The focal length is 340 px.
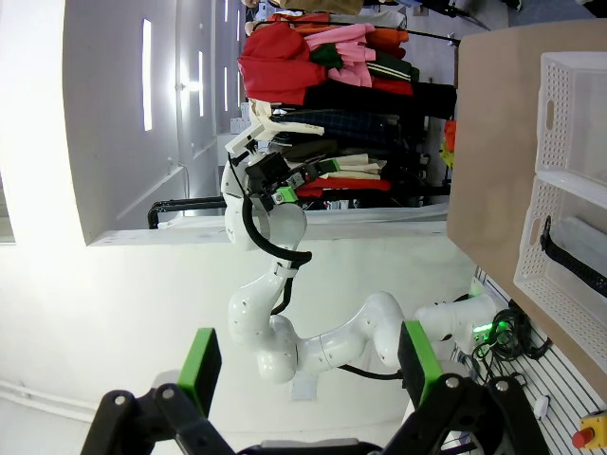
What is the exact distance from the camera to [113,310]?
6.360 feet

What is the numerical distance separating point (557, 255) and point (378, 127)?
147.9 cm

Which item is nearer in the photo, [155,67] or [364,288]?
[364,288]

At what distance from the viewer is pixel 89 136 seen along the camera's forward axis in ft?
5.922

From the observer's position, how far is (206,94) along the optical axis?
490.6 cm

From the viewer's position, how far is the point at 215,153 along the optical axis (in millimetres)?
5629

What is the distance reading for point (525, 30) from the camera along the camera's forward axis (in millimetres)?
509

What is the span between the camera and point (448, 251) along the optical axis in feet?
6.651

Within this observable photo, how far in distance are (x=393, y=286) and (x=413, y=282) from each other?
140 mm

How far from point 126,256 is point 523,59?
2.036 meters

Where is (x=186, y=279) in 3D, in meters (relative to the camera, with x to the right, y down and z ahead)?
(-0.701, 0.259, 1.902)

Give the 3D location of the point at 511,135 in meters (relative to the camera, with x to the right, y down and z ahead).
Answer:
(0.441, -0.215, 0.631)

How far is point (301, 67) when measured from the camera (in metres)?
1.556

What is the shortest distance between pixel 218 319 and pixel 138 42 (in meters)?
2.333

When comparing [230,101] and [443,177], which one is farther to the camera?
[230,101]

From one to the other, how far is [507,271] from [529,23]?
4.657 ft

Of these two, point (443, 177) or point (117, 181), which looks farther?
point (443, 177)

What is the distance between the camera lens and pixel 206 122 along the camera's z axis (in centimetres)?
502.1

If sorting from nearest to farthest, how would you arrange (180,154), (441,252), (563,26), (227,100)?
(563,26), (441,252), (180,154), (227,100)

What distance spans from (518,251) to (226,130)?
6056mm

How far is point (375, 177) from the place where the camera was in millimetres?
1957

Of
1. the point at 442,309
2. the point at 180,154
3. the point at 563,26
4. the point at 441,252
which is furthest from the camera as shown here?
the point at 180,154

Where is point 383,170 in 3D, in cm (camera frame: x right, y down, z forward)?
(50.2, -42.3, 219.9)
